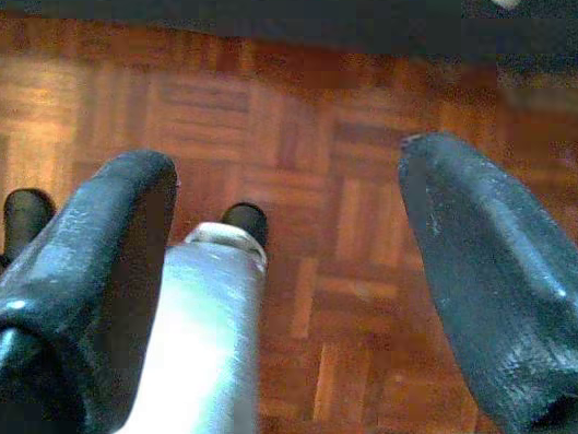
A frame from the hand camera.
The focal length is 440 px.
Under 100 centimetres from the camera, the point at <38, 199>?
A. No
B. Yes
B. Yes
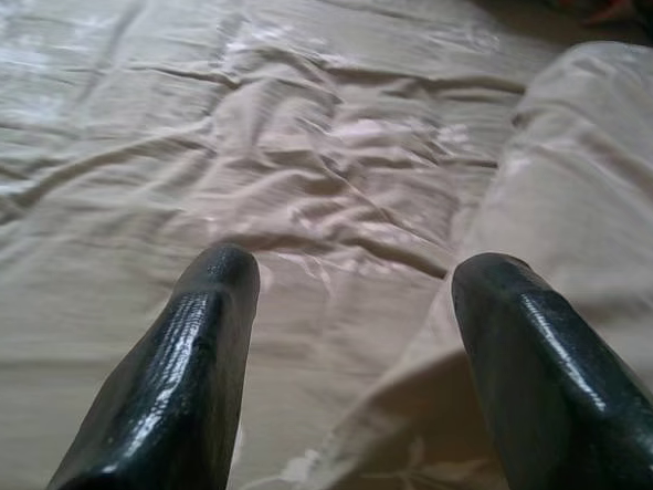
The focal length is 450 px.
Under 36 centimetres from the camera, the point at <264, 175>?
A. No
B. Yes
A. No
